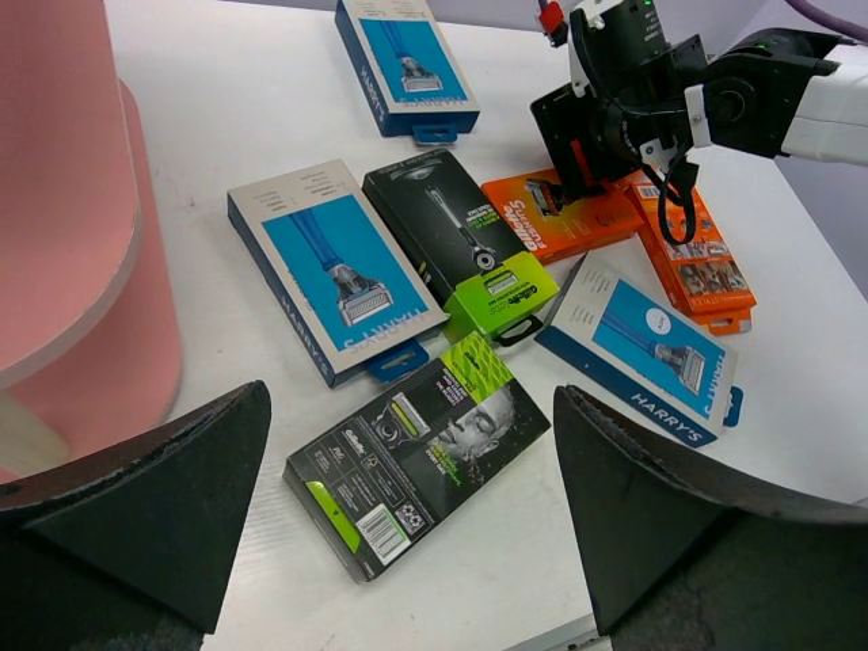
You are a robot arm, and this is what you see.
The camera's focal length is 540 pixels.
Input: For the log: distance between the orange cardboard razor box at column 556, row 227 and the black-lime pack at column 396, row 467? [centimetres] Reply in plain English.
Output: Close to 32.1 cm.
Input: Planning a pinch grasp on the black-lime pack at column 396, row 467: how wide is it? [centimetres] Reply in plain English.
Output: About 9.4 cm across.
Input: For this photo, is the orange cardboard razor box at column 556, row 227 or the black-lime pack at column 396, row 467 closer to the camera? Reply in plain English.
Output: Going with the black-lime pack.
